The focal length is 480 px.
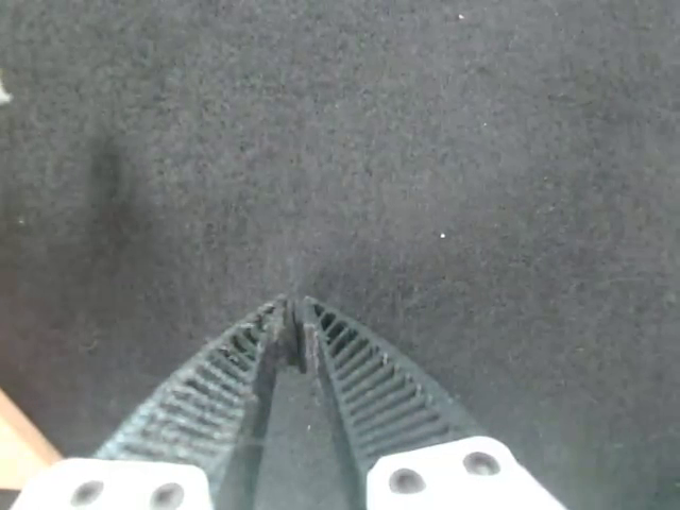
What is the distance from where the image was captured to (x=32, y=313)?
135 mm

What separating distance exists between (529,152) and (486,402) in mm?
72

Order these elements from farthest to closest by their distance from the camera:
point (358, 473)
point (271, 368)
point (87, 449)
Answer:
point (87, 449)
point (271, 368)
point (358, 473)

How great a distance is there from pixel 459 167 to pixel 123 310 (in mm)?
103

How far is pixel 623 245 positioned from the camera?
0.455 ft

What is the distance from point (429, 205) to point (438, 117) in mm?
25

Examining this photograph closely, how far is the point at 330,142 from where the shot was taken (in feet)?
0.450

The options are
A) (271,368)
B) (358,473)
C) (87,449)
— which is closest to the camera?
(358,473)

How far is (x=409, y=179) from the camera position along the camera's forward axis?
0.137m

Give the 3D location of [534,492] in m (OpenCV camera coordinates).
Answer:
(0.030, 0.036, 0.072)

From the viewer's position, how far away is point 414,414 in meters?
0.088

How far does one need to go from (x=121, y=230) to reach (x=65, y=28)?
0.060 metres

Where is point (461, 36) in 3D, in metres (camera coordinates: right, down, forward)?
(0.037, -0.061, 0.139)

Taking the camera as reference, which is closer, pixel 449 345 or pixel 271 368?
pixel 271 368

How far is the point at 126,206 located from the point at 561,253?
0.406 ft

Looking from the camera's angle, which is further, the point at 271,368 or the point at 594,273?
the point at 594,273

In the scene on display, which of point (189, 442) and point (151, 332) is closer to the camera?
point (189, 442)

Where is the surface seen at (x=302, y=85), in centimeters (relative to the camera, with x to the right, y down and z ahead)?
(-0.9, -4.6, 13.8)

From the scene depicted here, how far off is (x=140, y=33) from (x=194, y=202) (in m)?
0.050

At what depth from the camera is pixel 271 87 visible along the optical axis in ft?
0.451

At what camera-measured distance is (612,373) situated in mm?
138

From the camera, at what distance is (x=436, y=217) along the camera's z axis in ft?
0.450

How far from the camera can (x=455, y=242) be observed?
5.40 inches
